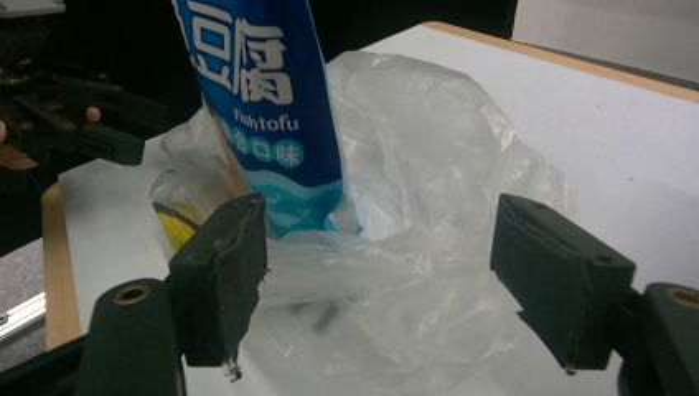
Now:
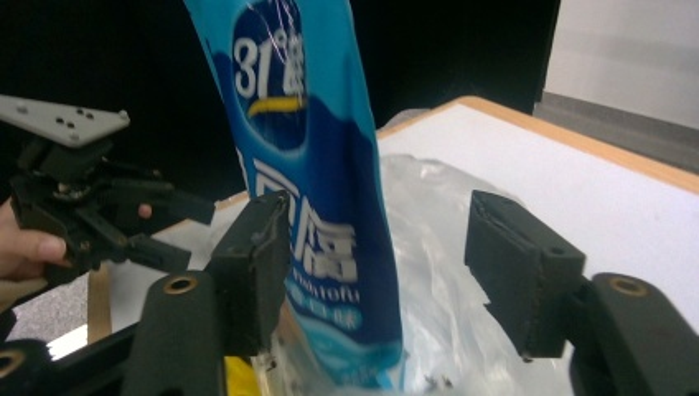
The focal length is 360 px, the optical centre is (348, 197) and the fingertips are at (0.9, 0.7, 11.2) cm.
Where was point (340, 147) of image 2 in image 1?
out of view
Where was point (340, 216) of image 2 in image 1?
[268, 19]
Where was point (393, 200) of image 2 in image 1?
[347, 92]
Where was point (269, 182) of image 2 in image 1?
[205, 21]
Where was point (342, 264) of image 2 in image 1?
[276, 82]
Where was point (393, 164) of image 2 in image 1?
[347, 62]
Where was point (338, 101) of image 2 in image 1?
out of view
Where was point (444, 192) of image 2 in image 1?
[394, 74]
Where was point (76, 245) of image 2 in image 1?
[17, 124]
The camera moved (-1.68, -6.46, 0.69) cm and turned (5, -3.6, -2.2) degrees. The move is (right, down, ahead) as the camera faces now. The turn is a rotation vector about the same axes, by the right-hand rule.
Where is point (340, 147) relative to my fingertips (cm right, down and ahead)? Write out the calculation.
In image 1: out of view, so can't triangulate
Estimated depth ~ 12.5 cm
Right of the camera = (x - centre x) * depth / focal length = (340 - 348) * 12.5 / 360 = -0.3 cm
Down from the camera = (y - centre y) * depth / focal length = (147 - 197) * 12.5 / 360 = -1.7 cm
Offset = (right, down, depth) - fingertips = (-0.3, -1.7, 12.5) - (0.9, 0.7, 11.2) = (-1.2, -2.4, 1.3) cm
Would the fingertips close on that exact spot? no
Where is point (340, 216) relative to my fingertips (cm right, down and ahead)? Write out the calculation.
In image 1: (268, 19)
Lens distortion: small
Without the rotation = (268, 19) rotated by (-5, 3.6, 2.2) degrees = (300, 56)
Disparity in y = 56 - 216 = -160 px
Pixels from centre = 56 - 197 = -141 px
Depth = (focal length * move down - pixels from centre * move ahead) / disparity = (360 * (-6.46) - (-141) * 0.69) / (-160) = (-2325.6 - (-97.29)) / (-160) = -2228.31 / (-160) = 13.9 cm
Right of the camera = (x - centre x) * depth / focal length = (340 - 348) * 13.9 / 360 = -0.3 cm
Down from the camera = (y - centre y) * depth / focal length = (216 - 197) * 13.9 / 360 = 0.7 cm
Offset = (right, down, depth) - fingertips = (-0.3, 0.7, 13.9) - (0.9, 0.7, 11.2) = (-1.2, 0.0, 2.7) cm
Would the fingertips close on that exact spot? no
